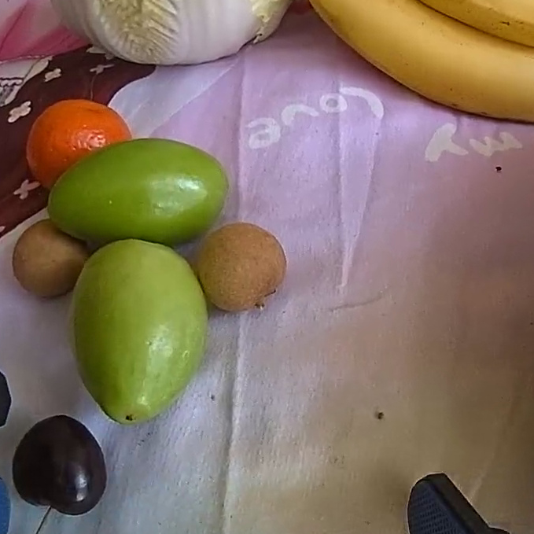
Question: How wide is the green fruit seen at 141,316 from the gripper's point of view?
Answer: 0.035 metres

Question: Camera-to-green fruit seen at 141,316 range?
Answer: 0.119 metres

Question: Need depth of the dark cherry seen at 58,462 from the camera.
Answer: 0.122 metres

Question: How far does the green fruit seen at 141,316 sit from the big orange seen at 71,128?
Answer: 0.083 metres

